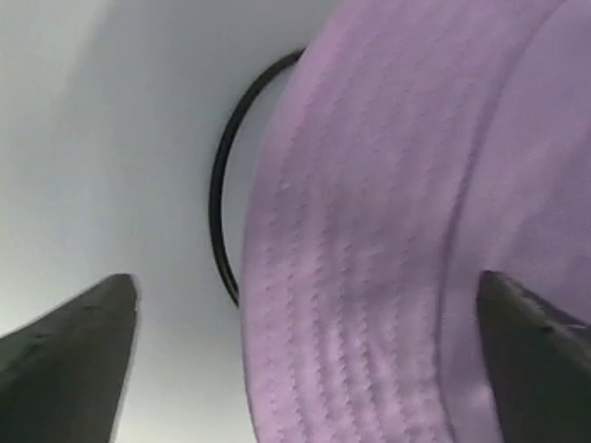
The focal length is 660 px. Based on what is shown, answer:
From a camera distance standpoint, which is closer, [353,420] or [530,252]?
[530,252]

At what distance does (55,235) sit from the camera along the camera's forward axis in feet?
0.75

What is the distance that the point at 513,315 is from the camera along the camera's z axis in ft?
0.39

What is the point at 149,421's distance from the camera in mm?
267

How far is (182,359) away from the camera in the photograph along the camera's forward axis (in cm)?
27.4

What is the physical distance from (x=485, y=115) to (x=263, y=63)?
0.15 meters

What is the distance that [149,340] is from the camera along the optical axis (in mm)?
261

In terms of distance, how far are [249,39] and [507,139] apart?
0.502 feet

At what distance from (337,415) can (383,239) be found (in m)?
0.05

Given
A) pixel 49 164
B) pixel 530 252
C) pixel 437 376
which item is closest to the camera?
pixel 530 252

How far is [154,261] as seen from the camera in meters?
0.26

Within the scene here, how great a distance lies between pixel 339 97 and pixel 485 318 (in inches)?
2.51

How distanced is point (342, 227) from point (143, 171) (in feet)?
0.37

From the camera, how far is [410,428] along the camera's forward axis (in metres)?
0.18

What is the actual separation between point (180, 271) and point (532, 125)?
0.16m

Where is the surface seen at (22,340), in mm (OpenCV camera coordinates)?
(-42, 18, 103)

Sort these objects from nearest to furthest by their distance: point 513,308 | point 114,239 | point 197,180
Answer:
point 513,308 → point 114,239 → point 197,180

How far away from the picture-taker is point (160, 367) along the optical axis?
266 millimetres

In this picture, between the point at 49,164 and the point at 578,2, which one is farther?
the point at 49,164

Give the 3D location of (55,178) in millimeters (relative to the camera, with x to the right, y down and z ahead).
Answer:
(-81, -15, 225)

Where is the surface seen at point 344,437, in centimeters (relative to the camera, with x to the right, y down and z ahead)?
(1.3, 5.9, 18.1)

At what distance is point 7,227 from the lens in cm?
21.5
